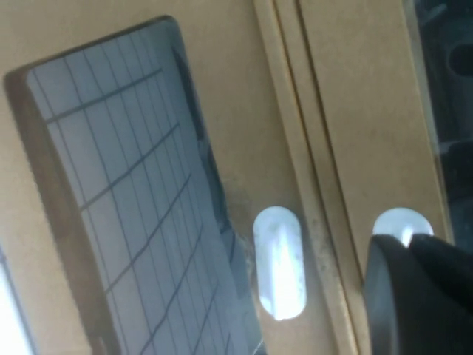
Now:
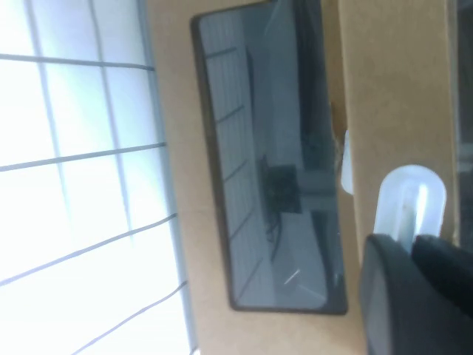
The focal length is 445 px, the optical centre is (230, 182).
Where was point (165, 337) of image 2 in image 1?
out of view
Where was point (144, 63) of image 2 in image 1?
out of view
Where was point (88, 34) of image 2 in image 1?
out of view
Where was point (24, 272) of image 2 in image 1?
out of view
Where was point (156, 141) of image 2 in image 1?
out of view
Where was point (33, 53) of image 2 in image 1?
out of view
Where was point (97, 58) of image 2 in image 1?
out of view
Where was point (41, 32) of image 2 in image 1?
out of view
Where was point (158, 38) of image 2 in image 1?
out of view
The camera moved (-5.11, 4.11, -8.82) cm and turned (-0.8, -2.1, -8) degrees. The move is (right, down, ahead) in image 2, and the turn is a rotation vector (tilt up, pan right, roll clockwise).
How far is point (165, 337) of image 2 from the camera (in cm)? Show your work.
Match in image 1: out of view, so can't triangulate
Estimated depth ≈ 28.8 cm
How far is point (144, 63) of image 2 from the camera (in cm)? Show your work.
Match in image 1: out of view, so can't triangulate
Estimated depth ≈ 28.5 cm
